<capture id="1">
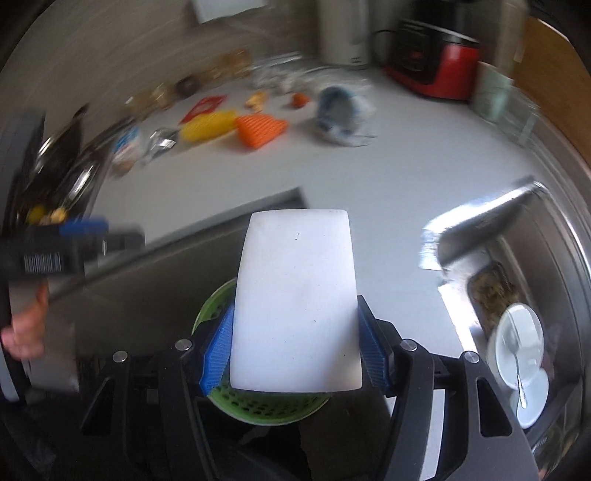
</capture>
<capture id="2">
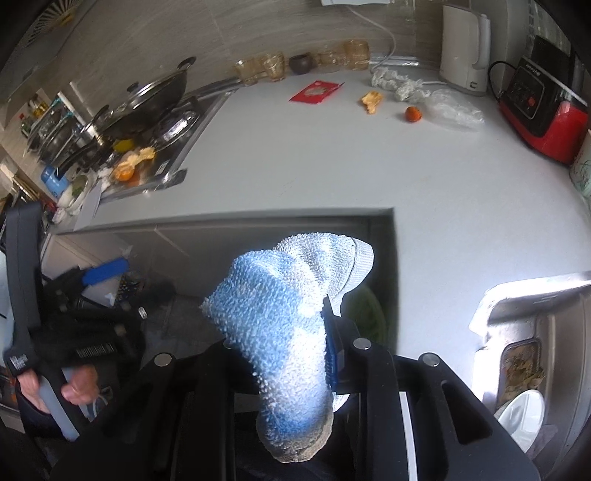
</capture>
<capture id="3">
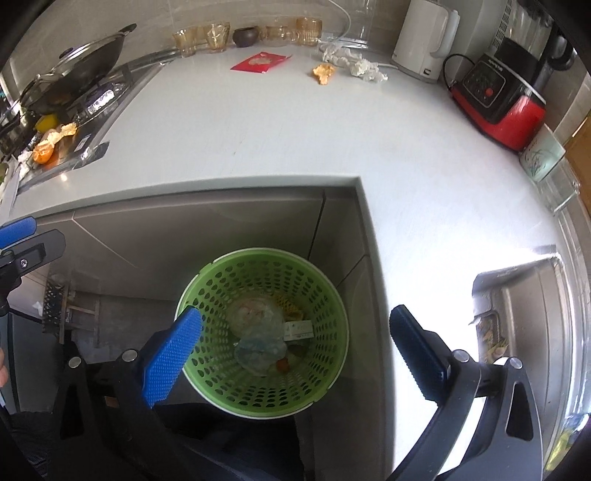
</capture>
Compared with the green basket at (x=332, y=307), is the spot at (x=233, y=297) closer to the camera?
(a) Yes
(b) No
b
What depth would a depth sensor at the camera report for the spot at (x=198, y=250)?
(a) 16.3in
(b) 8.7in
a
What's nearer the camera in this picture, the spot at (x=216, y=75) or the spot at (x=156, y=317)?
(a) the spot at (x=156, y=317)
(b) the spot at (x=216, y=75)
b
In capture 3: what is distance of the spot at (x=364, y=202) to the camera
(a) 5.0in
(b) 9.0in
b
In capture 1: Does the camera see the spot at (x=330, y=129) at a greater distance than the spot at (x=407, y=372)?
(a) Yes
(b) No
a
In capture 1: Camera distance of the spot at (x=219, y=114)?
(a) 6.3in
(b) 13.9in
b
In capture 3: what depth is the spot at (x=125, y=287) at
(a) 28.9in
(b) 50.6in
a
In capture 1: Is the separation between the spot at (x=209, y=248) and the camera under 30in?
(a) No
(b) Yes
b
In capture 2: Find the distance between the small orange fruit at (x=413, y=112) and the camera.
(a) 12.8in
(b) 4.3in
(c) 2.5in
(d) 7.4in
a
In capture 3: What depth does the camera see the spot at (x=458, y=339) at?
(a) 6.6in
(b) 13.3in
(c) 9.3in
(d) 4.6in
a
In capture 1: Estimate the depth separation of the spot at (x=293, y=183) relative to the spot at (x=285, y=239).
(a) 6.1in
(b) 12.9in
a
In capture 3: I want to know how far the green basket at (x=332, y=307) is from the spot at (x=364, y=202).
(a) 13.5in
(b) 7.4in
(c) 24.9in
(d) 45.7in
b
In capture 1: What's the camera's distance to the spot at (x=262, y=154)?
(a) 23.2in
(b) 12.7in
b
